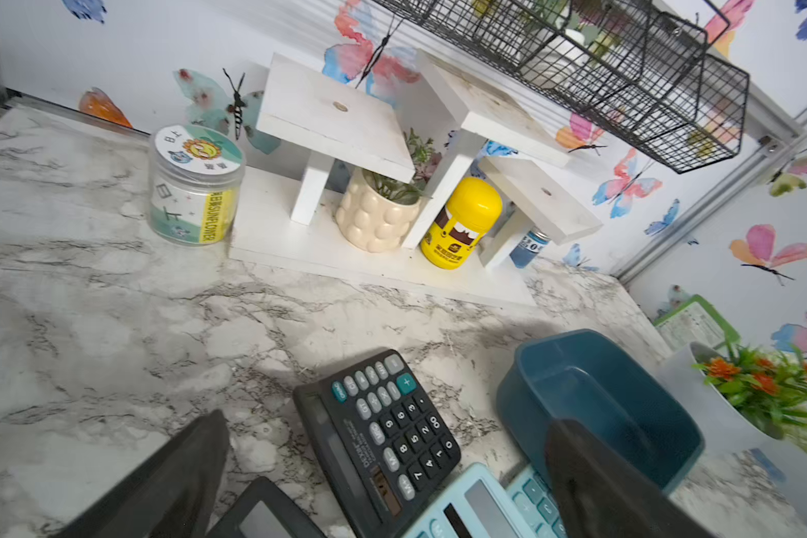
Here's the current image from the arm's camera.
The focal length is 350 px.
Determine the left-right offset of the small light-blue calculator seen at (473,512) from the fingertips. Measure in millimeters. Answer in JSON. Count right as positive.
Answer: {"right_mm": 76}
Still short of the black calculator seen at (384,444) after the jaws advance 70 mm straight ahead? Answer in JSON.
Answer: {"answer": true}
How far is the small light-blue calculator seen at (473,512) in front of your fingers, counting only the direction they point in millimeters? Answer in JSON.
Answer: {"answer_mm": 101}
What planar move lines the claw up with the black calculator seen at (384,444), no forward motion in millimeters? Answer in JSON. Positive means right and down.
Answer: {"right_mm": 1, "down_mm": 193}
